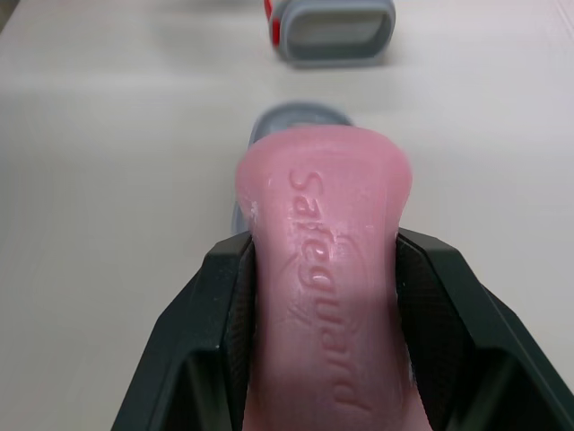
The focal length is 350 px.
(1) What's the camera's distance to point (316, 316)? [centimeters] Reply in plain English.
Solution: Point (316, 316) is at a depth of 7.4 cm.
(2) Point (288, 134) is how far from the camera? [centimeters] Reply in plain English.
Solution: The distance between the lens and point (288, 134) is 9.3 cm.
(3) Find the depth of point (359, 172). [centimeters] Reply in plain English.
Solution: The estimated depth of point (359, 172) from the camera is 8.7 cm.
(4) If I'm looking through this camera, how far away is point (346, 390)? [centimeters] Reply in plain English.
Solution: From the viewpoint of this photo, point (346, 390) is 7.0 cm away.
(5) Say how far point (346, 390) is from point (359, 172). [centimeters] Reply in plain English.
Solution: The estimated distance from point (359, 172) to point (346, 390) is 4.9 cm.
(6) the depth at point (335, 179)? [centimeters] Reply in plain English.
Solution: The camera sees point (335, 179) at a depth of 8.5 cm.
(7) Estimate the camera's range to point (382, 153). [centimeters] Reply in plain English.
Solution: In this image, the depth of point (382, 153) is roughly 9.4 cm.
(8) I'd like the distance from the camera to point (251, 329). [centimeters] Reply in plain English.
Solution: Point (251, 329) is at a depth of 7.7 cm.
